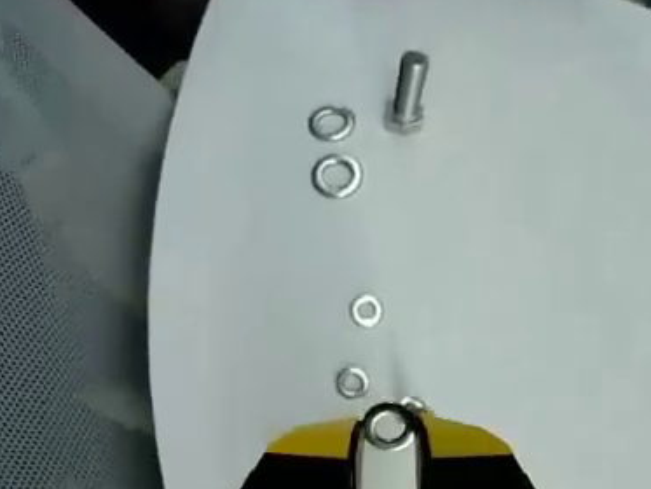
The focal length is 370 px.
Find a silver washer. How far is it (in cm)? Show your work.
Pixel: (325, 112)
Edge pixels: (309, 123), (355, 123)
Size in pixels = 355 - 309 = 46 px
Real size ≈ 3.6 cm
Depth = focal length × real size / size in pixels = 370 × 3.6 / 46 = 29.0 cm
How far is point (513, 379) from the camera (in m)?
0.215
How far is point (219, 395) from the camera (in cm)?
20.1
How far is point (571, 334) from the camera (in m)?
0.227
